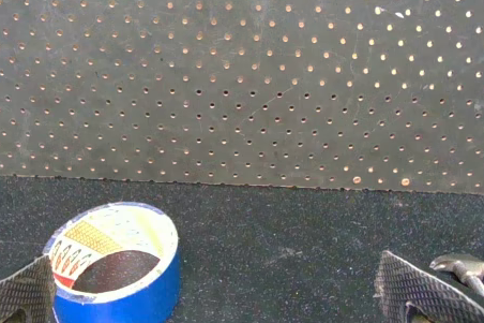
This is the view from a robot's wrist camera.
Q1. If you cut the picture in two and binned the half with the tape roll located at column 123, row 312, which half, left or right, did you bin?
A1. Left.

Q2. To grab the tape roll located at column 123, row 312 from the side while staying clear of the hammer located at column 470, row 268, approach from its right or left side, camera's view?
A2. Left.

Q3. Would shoving the pegboard located at column 316, row 70 rightward bring it closer to the middle of the picture?
A3. No.

